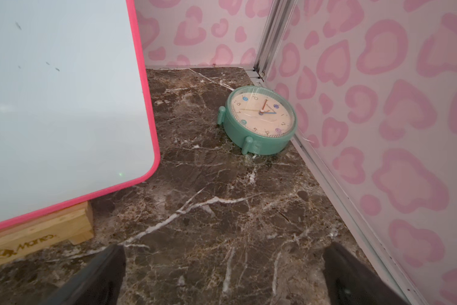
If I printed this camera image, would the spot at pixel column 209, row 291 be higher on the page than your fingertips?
no
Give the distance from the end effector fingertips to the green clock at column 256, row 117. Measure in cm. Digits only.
26.7
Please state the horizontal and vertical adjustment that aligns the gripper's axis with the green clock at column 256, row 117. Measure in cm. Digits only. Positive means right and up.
(5.7, -3.5)
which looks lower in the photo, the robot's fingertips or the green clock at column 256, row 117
the robot's fingertips
